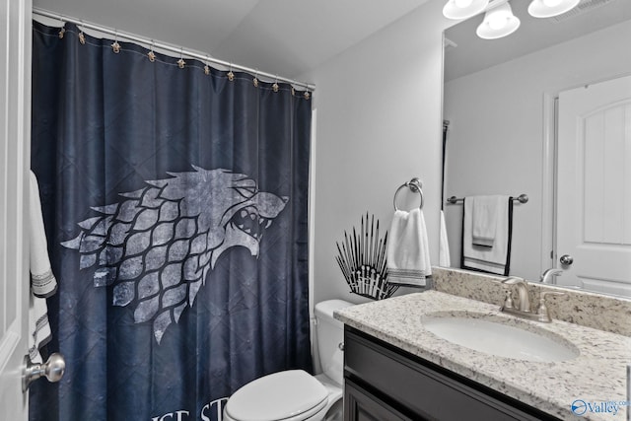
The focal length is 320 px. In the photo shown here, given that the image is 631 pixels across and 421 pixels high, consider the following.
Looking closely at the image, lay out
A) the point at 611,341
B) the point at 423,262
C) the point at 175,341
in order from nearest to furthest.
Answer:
the point at 611,341 < the point at 423,262 < the point at 175,341

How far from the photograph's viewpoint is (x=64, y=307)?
133 centimetres

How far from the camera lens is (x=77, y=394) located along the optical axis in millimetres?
1348

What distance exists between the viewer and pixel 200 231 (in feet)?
5.38

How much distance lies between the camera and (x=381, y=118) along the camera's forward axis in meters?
1.61

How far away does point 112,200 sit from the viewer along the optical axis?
4.73ft

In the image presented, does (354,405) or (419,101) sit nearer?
(354,405)

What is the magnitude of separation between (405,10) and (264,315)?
1.71m

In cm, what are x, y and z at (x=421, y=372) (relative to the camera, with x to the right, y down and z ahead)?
(26, 40, 79)

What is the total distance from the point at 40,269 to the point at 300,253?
1.24m

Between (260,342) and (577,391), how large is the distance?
1.52 meters

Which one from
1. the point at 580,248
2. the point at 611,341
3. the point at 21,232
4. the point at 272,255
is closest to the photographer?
the point at 21,232

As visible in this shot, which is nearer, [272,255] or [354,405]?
[354,405]

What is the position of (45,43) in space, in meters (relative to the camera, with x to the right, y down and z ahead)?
(-1.10, -0.68, 1.32)

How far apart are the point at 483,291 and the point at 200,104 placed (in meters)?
1.54

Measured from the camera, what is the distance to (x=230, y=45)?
2078 millimetres

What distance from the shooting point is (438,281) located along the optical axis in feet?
4.35

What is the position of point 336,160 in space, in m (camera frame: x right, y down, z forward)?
(0.12, -0.29, 1.89)

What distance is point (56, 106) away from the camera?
1341 millimetres

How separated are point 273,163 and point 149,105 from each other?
0.69m

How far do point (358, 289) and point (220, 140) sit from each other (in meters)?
1.08

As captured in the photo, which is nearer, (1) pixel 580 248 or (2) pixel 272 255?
(1) pixel 580 248

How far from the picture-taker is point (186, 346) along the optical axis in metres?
1.61
